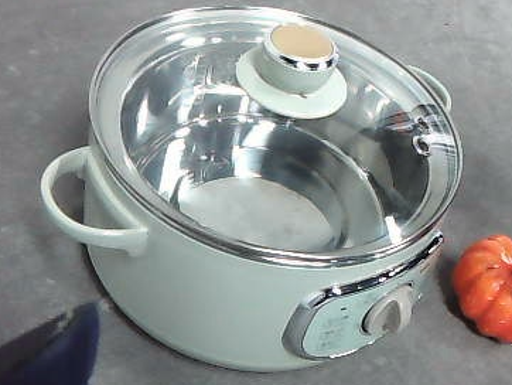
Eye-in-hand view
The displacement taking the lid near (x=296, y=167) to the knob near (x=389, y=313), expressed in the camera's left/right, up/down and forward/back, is 0.062 meters to the right, 0.094 meters down and 0.158 meters back.
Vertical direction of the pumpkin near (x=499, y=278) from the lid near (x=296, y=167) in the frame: down
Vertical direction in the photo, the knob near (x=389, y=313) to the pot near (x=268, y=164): up.
